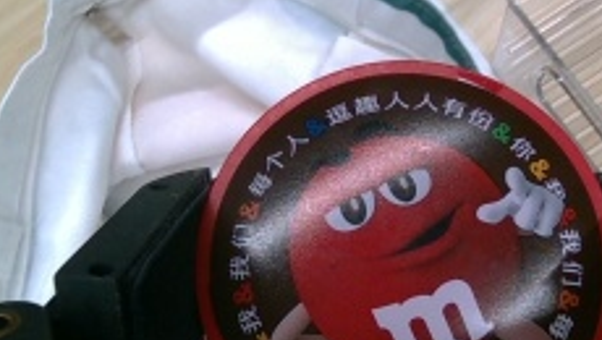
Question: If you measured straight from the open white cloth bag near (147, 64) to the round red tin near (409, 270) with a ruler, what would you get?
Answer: roughly 27.1 cm

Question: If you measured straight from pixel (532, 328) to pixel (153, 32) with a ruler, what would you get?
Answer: roughly 27.8 cm

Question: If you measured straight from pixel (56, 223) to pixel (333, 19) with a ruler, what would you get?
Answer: roughly 15.6 cm

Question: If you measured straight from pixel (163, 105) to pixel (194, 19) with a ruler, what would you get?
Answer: roughly 4.6 cm

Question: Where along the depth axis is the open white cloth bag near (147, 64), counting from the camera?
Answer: roughly 32.0 cm

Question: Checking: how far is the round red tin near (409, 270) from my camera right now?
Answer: roughly 7.6 cm

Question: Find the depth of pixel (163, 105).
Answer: roughly 30.1 cm

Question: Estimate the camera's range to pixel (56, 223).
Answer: roughly 27.0 cm

